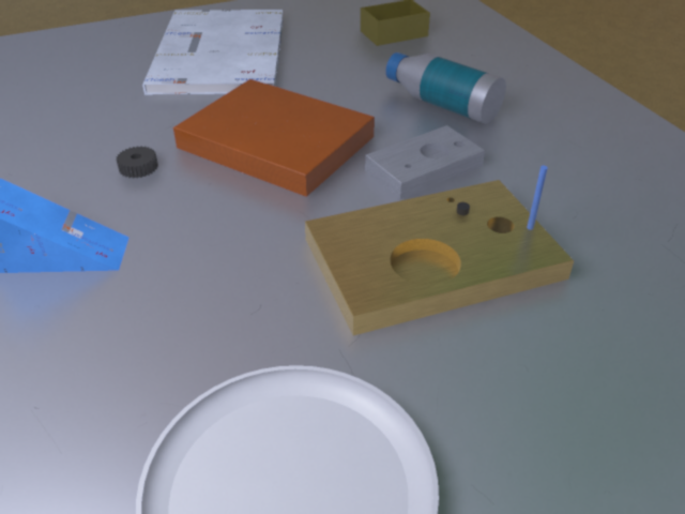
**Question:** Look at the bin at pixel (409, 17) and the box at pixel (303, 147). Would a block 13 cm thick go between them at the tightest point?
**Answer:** Yes.

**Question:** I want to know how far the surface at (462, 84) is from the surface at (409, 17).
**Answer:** 20 cm.

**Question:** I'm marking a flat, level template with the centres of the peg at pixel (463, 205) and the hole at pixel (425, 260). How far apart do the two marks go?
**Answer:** 7 cm.

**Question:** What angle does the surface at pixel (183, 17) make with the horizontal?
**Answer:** 0 degrees.

